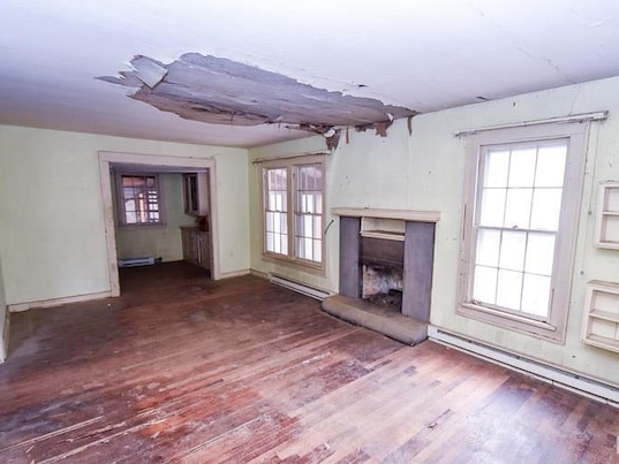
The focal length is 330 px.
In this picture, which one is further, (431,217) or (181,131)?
(181,131)

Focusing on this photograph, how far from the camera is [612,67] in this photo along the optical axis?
6.96 ft

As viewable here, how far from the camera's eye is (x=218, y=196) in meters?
6.02

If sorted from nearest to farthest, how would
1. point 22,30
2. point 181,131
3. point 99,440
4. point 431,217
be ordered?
point 22,30, point 99,440, point 431,217, point 181,131

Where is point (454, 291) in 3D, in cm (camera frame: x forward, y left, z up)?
(335, -150, -62)

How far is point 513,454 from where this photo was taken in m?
1.96

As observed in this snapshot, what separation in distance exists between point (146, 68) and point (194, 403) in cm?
240

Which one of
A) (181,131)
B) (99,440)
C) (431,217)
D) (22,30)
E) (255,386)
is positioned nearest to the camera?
(22,30)

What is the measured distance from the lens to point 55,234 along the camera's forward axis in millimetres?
4663

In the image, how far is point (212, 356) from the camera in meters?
3.21

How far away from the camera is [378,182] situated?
4.03 metres

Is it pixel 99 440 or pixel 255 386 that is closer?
pixel 99 440

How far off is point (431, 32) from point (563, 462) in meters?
2.55

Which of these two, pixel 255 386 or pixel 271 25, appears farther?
pixel 255 386

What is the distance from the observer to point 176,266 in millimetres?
7237

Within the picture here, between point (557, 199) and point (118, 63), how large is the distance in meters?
3.42

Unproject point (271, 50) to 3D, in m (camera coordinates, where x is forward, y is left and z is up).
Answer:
(1.91, 0.22, 1.05)

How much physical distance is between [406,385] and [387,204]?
2.03m

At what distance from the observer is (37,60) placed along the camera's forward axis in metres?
2.12

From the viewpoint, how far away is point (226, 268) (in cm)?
621

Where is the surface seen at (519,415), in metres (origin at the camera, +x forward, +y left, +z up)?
(2.31, -1.50, -1.31)

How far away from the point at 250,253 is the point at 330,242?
229cm

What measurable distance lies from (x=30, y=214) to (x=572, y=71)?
19.8 ft
